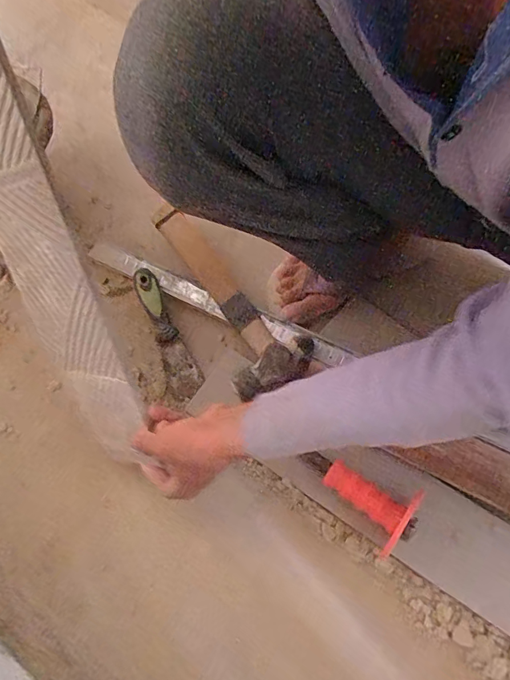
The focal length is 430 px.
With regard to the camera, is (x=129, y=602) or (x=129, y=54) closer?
(x=129, y=54)

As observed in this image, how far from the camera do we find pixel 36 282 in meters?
0.403

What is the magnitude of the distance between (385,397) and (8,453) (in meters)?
0.450

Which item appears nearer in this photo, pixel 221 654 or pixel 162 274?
pixel 221 654

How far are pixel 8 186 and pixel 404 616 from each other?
0.558m

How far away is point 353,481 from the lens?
1.505 feet

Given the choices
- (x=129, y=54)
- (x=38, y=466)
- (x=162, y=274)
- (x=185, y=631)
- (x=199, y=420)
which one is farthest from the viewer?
(x=162, y=274)

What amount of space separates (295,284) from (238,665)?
437 millimetres

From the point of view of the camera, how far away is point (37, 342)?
600 mm

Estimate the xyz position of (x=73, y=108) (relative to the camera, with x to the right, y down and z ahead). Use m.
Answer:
(-0.349, -0.445, 0.833)

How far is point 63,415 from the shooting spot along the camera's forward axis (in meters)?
0.560

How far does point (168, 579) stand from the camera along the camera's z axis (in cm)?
48.0

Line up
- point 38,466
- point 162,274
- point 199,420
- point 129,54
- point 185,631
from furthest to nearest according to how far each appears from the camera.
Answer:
point 162,274 → point 38,466 → point 185,631 → point 199,420 → point 129,54

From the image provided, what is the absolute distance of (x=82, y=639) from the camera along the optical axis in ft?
1.435

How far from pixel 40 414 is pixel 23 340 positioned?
0.114 m

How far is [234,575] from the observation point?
0.483 meters

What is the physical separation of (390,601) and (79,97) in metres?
0.978

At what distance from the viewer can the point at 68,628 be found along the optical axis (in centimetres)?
44.1

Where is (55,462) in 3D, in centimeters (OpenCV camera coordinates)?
(-24.4, 15.0, 53.1)

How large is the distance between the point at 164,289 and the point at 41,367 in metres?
0.197

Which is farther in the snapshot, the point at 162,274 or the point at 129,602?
the point at 162,274

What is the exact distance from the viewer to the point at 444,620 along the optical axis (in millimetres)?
438

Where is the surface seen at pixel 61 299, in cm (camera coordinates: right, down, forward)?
(-17.8, -3.8, 39.9)
